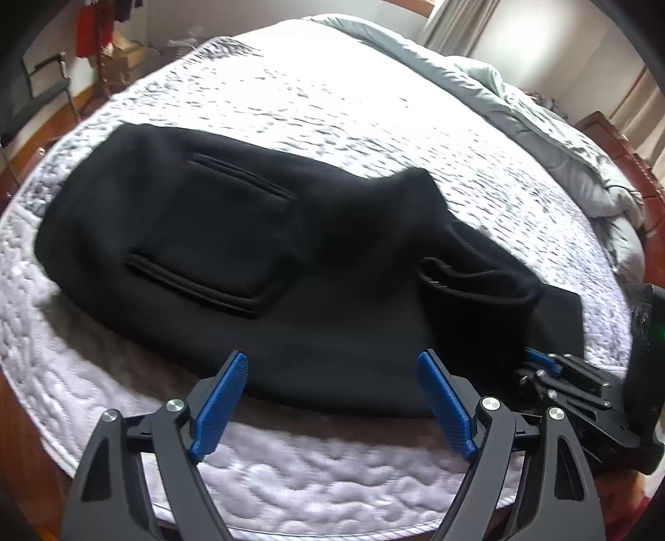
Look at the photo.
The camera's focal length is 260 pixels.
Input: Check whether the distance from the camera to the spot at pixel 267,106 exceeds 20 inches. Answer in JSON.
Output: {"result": false}
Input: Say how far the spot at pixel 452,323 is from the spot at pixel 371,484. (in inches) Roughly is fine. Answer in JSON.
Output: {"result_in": 5}
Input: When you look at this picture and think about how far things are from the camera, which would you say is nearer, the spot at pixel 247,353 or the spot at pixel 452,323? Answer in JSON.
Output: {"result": "spot at pixel 247,353"}
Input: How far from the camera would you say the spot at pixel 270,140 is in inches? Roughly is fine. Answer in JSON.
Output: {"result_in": 10}
